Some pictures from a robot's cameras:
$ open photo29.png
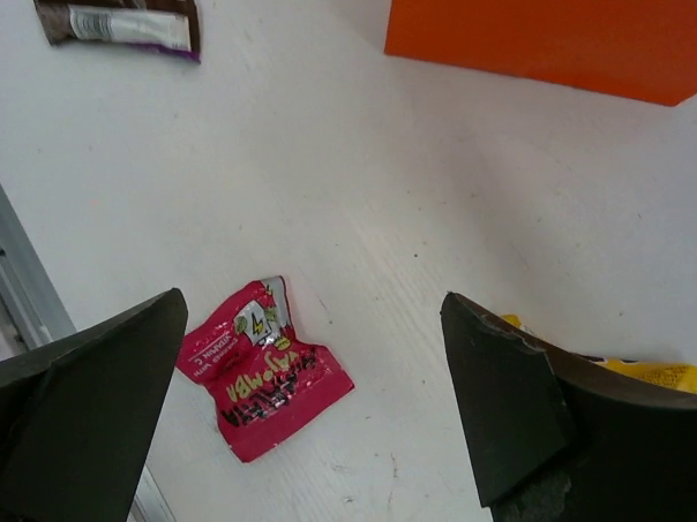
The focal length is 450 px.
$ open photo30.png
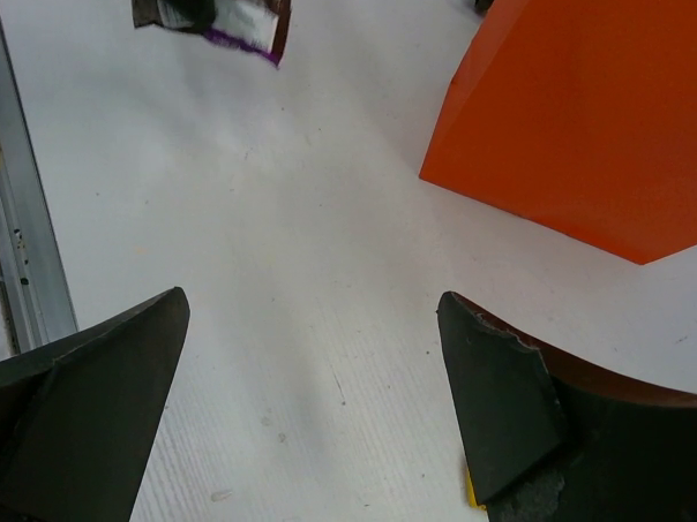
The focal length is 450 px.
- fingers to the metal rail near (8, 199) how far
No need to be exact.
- about 0.31 meters
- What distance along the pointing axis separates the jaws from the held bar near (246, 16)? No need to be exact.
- about 0.20 meters
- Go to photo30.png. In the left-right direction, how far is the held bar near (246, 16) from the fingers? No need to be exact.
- left by 0.05 meters
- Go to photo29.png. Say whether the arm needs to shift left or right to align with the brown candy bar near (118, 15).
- left
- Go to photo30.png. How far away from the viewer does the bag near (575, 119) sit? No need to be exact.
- about 0.28 meters
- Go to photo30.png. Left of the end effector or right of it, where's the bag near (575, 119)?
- right
